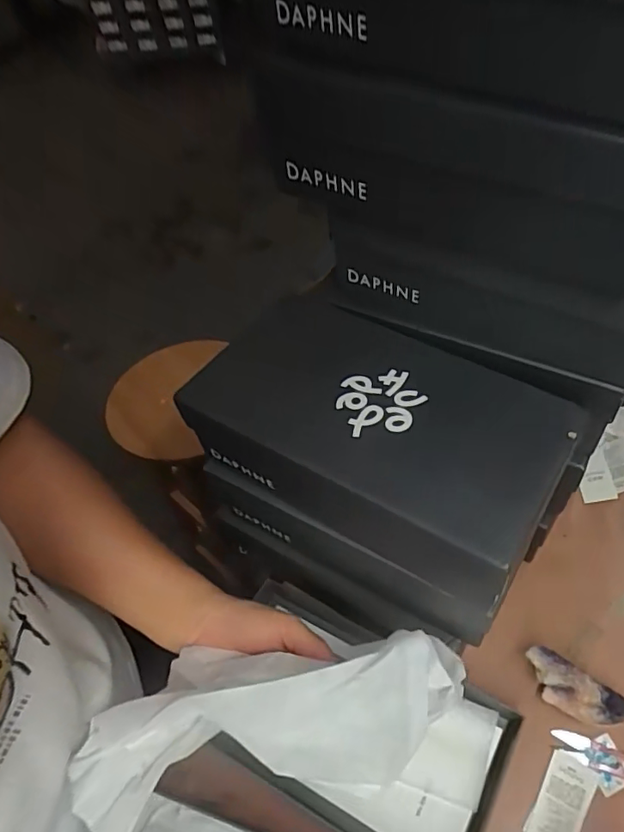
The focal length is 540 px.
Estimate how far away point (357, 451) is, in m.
0.417
